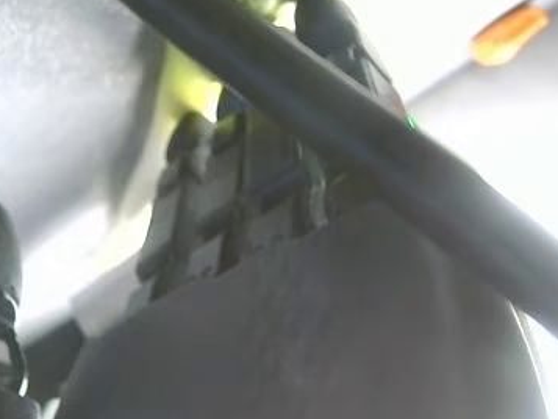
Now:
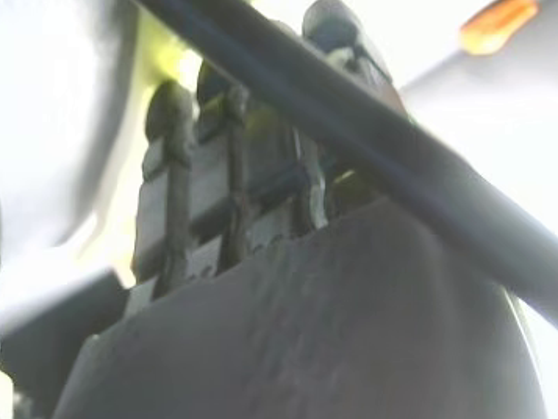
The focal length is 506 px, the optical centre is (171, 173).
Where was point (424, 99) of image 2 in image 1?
[435, 110]
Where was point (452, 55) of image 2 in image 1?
[463, 65]
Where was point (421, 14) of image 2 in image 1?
[431, 30]
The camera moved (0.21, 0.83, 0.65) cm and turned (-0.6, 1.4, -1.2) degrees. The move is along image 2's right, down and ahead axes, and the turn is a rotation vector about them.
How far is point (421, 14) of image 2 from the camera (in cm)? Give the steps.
In image 1: (431, 30)
Lens distortion: small
Without the rotation = (431, 30) rotated by (0.6, -1.4, 1.2) degrees = (419, 31)
Disparity in y = 31 − 14 = 17 px
Pixels from centre = 31 − 173 = -142 px
Depth = (focal length × move down − pixels from centre × move ahead) / disparity = (506 × 0.83 − (-142) × 0.65) / 17 = (419.98 − (-92.3)) / 17 = 512.28 / 17 = 30.1 cm
